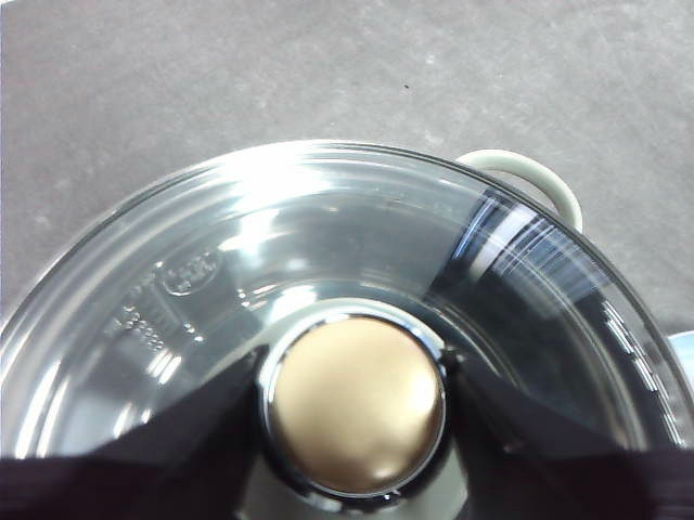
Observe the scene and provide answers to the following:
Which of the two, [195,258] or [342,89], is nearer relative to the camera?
[195,258]

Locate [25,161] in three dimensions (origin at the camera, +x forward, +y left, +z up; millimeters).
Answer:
(363, 242, 73)

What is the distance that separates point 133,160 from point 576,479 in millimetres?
372

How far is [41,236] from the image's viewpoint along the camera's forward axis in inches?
13.27

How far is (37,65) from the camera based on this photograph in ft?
1.325

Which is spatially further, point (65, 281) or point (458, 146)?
point (458, 146)

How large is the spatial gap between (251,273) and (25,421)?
0.086m

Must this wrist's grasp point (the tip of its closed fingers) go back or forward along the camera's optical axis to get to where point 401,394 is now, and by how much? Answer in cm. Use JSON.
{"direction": "back", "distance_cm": 3.0}

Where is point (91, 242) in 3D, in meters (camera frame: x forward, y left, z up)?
(0.167, 0.089, 0.006)

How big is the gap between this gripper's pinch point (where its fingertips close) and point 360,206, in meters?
0.071

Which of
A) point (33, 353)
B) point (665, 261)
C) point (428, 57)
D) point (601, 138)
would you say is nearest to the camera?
point (33, 353)

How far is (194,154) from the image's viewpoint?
375 millimetres

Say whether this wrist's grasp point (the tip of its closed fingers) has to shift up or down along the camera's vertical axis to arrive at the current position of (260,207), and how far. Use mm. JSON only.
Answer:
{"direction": "up", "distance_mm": 47}

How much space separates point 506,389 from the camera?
10.3 centimetres

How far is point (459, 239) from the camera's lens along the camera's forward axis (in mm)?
182

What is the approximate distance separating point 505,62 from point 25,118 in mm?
399

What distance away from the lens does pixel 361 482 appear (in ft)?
0.317

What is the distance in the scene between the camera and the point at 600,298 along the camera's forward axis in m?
0.166

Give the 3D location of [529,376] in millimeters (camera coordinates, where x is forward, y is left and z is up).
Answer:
(179, -63, -42)

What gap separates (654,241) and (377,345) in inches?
13.43

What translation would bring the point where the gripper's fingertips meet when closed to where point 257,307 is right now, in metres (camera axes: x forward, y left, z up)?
(0.058, 0.038, 0.009)

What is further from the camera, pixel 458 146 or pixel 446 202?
pixel 458 146

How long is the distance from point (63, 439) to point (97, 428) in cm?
1.0

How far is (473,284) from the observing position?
0.184 metres

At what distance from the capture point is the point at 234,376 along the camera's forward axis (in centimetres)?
11.0

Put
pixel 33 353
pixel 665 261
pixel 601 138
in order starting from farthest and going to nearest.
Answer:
pixel 601 138 → pixel 665 261 → pixel 33 353

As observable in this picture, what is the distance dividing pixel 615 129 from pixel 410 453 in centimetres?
40.5
